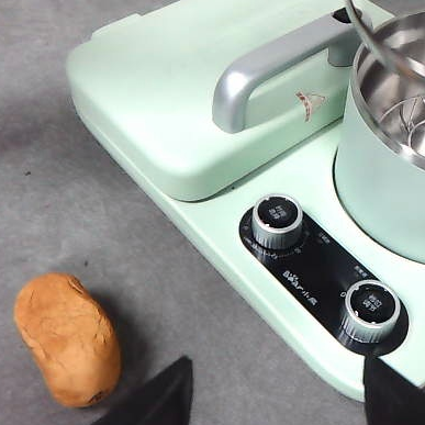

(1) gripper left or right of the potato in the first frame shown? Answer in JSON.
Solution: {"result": "right"}
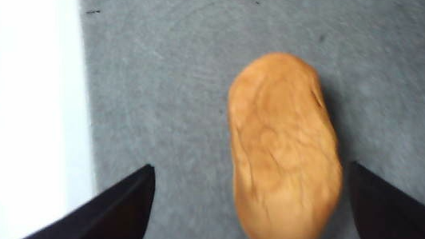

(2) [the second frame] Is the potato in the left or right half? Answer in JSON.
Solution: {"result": "right"}
